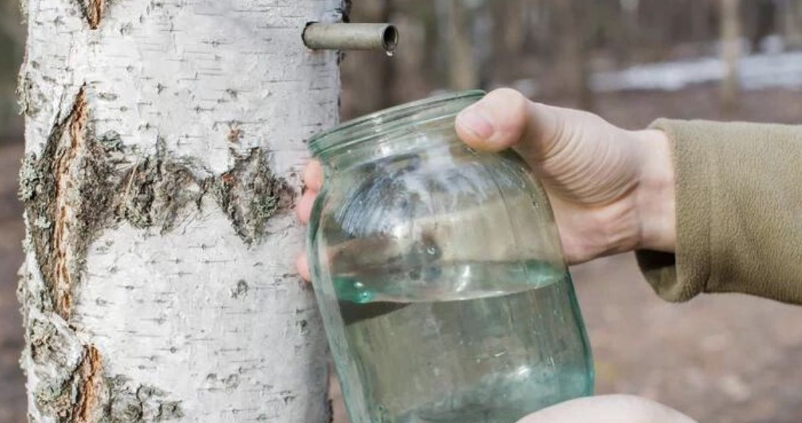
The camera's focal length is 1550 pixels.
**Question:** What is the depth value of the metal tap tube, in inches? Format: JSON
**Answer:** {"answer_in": 30.8}

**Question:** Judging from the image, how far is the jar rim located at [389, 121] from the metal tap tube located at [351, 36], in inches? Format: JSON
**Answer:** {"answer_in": 1.9}

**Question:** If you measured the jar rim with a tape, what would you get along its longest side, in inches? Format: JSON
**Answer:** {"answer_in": 3.6}

